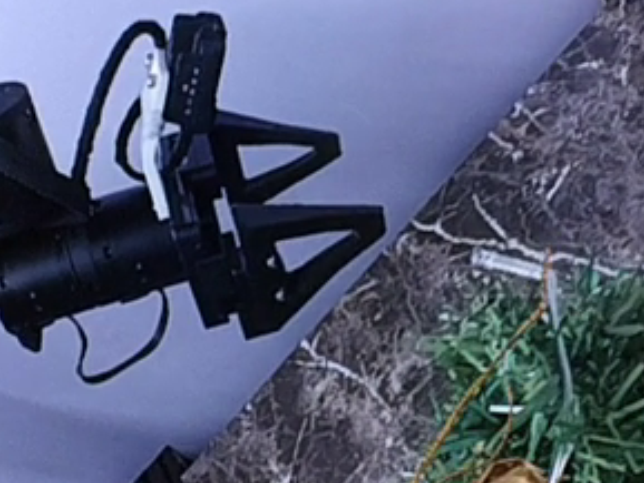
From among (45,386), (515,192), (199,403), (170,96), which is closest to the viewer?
(170,96)

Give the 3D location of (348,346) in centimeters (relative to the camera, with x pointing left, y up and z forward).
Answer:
(-2.4, -9.7, 70.2)

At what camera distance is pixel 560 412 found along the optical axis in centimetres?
17.0

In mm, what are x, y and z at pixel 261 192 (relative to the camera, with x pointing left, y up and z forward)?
(35, 29, 448)

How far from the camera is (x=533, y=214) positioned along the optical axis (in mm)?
640

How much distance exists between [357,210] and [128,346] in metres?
0.45

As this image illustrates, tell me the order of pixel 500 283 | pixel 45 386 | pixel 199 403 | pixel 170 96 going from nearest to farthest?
pixel 170 96 < pixel 500 283 < pixel 45 386 < pixel 199 403

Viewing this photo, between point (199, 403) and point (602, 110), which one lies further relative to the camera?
point (199, 403)

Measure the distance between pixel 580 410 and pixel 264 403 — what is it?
1.931ft

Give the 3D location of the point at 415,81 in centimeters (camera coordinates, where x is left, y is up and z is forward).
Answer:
(-9.4, 16.4, 76.5)

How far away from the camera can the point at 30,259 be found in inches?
14.53

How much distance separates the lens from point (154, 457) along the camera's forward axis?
802 millimetres

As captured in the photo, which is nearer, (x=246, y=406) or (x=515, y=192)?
(x=515, y=192)

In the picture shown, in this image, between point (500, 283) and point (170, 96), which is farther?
point (500, 283)

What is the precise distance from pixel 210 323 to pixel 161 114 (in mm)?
107

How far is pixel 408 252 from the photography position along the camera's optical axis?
0.73 metres

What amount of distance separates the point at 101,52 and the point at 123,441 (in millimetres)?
404

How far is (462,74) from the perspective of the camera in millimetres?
782

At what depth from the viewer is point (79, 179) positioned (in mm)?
404

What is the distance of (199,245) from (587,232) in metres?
0.35

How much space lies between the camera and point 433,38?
0.76 meters

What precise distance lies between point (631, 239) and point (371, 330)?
0.833 ft

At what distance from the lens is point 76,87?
2.110ft
